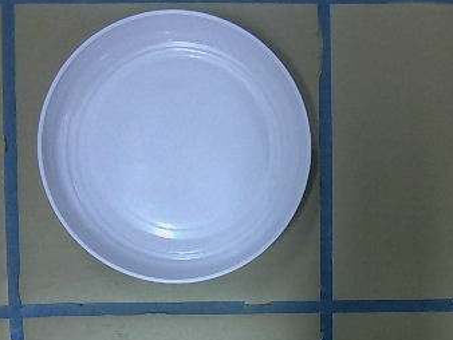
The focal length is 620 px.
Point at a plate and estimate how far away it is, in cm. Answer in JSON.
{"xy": [174, 126], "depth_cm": 47.7}
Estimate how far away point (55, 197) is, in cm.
46.2
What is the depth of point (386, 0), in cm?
48.3
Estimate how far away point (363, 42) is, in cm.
48.4
